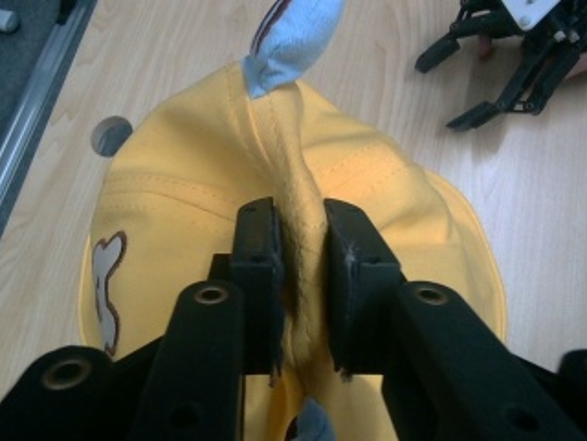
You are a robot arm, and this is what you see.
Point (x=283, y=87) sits 0.11 metres from the camera.
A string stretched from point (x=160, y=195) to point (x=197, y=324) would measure 0.09 metres.
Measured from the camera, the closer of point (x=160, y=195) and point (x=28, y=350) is point (x=160, y=195).
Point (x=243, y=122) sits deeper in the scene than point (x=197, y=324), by 0.04 metres.
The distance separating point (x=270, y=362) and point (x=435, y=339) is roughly 0.03 metres.
